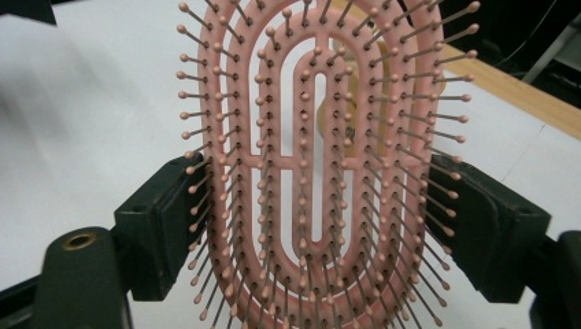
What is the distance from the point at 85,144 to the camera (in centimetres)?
24.8

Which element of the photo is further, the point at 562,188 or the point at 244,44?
the point at 562,188

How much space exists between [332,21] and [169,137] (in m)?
0.215

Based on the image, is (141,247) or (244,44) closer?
(141,247)

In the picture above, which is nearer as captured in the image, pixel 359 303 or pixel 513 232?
pixel 513 232

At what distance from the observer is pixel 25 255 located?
18.9 centimetres

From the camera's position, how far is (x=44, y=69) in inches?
11.95

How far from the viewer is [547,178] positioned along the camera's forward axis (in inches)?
10.33

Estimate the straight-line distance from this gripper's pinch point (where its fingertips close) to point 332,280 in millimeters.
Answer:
38

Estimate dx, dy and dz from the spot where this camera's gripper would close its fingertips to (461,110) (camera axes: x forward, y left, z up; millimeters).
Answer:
(202, -173, 64)

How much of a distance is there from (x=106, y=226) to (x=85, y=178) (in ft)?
0.162

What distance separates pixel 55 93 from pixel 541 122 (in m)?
0.492

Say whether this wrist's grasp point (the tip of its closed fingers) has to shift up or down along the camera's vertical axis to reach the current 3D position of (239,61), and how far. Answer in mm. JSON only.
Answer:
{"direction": "up", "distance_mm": 36}

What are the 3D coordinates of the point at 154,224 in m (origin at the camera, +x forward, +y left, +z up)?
(0.064, 0.029, -0.013)

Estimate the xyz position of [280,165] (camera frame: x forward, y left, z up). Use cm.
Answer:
(8.3, 0.3, 0.0)

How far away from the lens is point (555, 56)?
125.8 cm

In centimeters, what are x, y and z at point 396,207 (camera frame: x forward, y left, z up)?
(8.5, -3.1, -1.2)

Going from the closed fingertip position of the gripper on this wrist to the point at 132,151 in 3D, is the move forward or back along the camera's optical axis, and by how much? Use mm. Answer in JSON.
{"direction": "forward", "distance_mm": 136}

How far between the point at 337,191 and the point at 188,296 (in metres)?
0.144

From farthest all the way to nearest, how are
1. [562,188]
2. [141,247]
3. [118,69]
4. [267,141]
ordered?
[118,69], [562,188], [267,141], [141,247]

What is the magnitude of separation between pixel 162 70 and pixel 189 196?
0.286m

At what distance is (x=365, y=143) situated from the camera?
0.273 feet

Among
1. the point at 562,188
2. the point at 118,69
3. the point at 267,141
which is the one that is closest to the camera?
the point at 267,141

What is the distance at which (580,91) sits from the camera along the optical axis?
1544 millimetres

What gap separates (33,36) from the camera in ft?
1.107

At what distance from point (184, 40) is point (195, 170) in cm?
33.1

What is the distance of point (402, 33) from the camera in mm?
79
